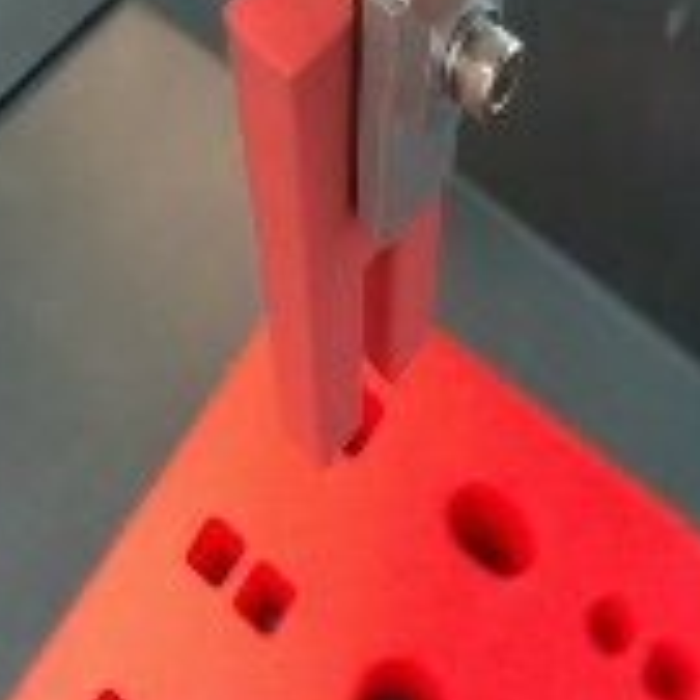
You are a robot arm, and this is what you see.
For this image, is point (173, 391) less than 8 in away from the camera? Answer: No
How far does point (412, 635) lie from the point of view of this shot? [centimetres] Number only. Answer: 32
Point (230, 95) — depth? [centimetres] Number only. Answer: 49
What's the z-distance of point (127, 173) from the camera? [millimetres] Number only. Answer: 462
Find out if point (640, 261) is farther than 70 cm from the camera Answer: No
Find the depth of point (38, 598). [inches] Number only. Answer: 14
